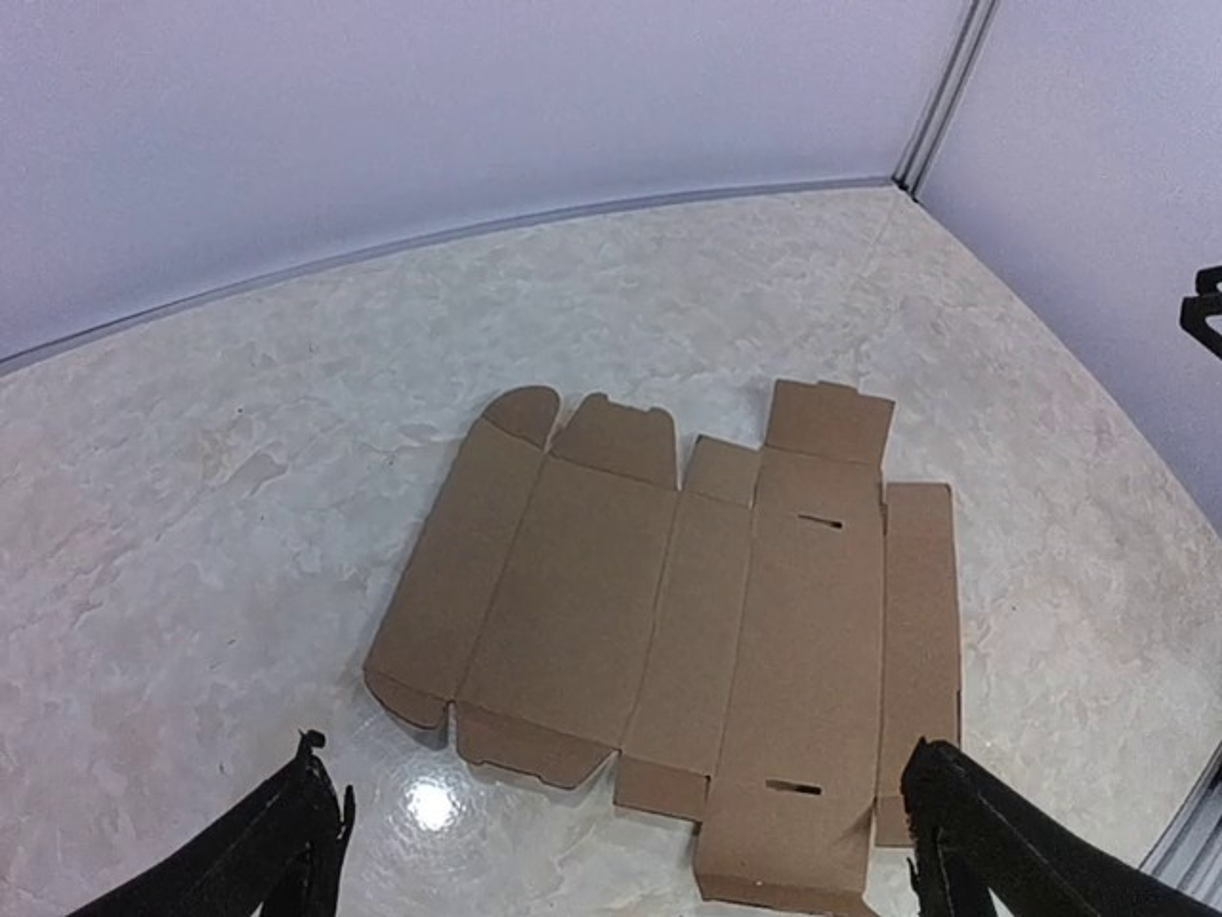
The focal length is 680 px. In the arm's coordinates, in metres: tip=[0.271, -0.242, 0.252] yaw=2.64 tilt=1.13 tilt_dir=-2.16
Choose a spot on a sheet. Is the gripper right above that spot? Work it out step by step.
Sheet: pixel (669, 631)
Where the gripper would land: (537, 873)
Gap right in the image ≈ 0.071 m
Gap up in the image ≈ 0.136 m
Image right, in the arm's axes = (cos(yaw), sin(yaw)) = (cos(2.64), sin(2.64)) = (-0.877, 0.481)
Image up, in the arm's axes = (-sin(yaw), cos(yaw)) = (-0.481, -0.877)
Move = gap right × image right + gap up × image up = 0.071 × (-0.877, 0.481) + 0.136 × (-0.481, -0.877) = (-0.128, -0.085) m
Goal = tip + move = (0.271, -0.242) + (-0.128, -0.085) = (0.143, -0.327) m
Length of the move = √((-0.128)² + (-0.085)²) = 0.154 m
Lined up (within 0.02 m)? 0.154 ≥ 0.02, so no
